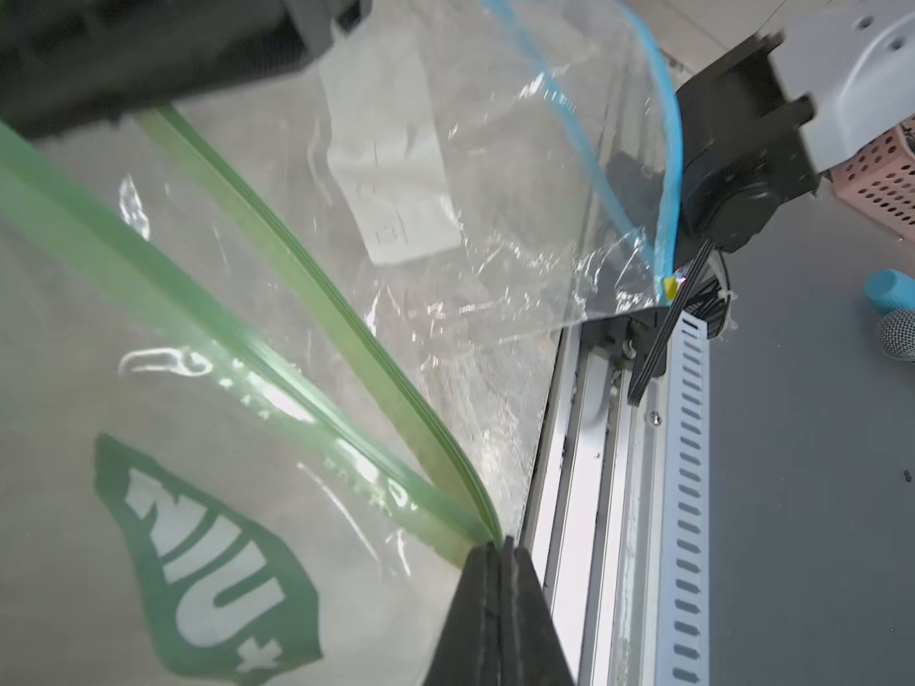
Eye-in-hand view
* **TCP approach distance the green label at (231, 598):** 4.7 centimetres.
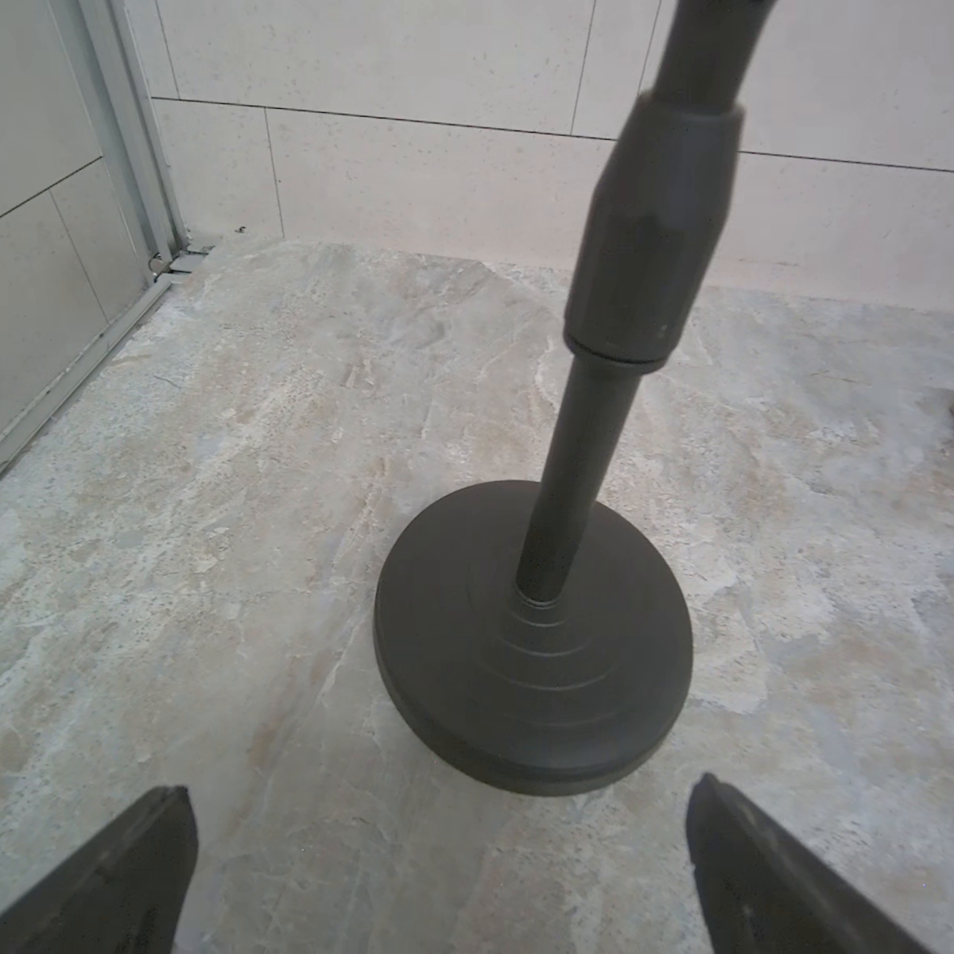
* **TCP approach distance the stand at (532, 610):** 8.2 centimetres.
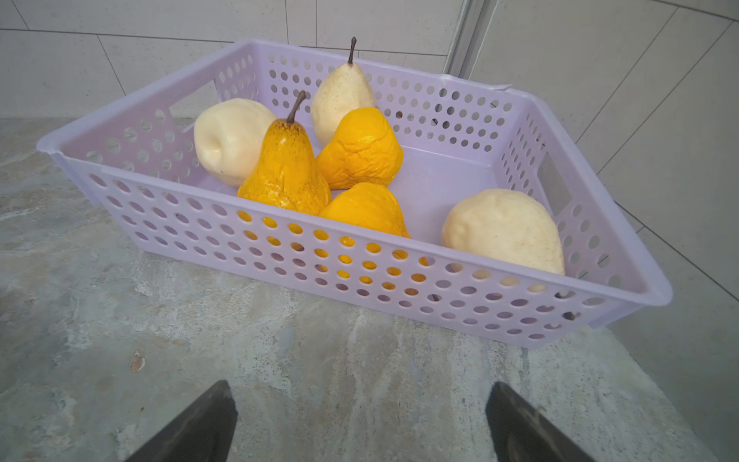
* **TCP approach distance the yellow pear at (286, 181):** 11.4 centimetres.
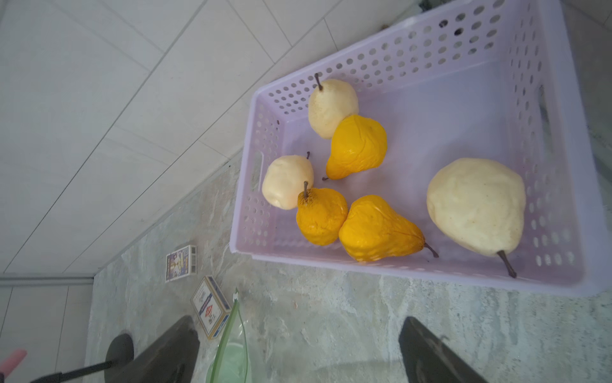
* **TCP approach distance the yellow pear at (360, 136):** 19.8 centimetres.
